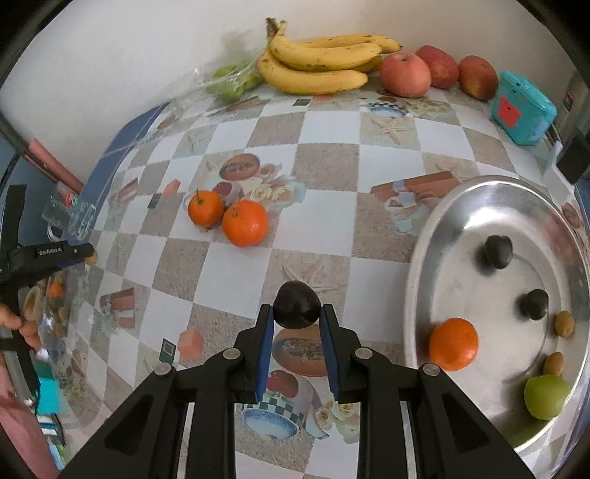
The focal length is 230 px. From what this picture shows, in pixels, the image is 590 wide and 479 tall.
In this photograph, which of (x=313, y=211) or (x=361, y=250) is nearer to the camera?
(x=361, y=250)

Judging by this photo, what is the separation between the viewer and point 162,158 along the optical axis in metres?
0.299

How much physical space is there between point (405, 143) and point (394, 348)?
200mm

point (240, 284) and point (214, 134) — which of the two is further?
point (214, 134)

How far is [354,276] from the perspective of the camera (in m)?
0.169

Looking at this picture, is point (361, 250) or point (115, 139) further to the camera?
point (115, 139)

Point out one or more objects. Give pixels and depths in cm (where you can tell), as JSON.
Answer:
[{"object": "teal box", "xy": [522, 107]}, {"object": "metal tray", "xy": [424, 236], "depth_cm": 13.3}, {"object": "green fruit", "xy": [547, 396]}]

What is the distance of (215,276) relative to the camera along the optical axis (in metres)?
0.200

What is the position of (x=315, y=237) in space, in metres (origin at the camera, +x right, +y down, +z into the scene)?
(0.018, -0.014, 0.189)

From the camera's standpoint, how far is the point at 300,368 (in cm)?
15.3

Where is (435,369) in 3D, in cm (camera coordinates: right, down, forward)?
(5.1, 4.2, 6.2)

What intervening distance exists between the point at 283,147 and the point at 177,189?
0.485ft

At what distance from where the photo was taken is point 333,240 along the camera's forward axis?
0.184 m

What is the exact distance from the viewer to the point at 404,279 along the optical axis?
0.158m

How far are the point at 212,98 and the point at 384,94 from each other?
319 millimetres

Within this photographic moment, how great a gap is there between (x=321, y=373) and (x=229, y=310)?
92 millimetres

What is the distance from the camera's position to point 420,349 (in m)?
0.118

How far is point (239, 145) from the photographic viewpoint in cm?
25.7
